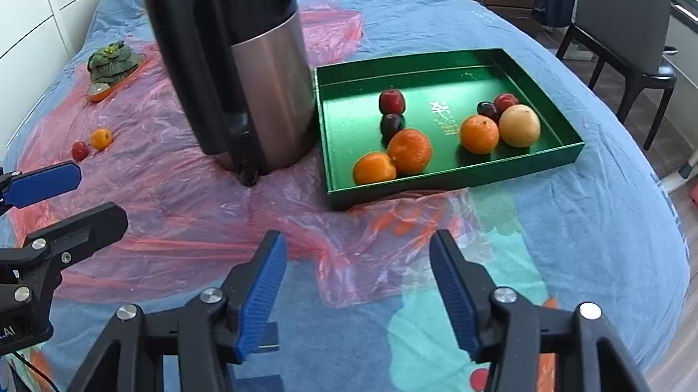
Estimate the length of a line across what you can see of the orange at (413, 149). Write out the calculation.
Real span ≈ 4.2 cm
Edges: (393, 161), (430, 140)
Span in pixels = sqrt((430 - 393)^2 + (161 - 140)^2) = 43 px
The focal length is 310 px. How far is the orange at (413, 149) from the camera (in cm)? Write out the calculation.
Depth = focal length * real span / span in pixels = 310 * 4.2 / 43 = 30.3 cm
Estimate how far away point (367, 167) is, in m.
0.284
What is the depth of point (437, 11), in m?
0.651
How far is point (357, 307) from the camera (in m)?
0.217
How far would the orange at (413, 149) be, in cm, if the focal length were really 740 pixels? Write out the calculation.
Depth = focal length * real span / span in pixels = 740 * 4.2 / 43 = 72.3 cm
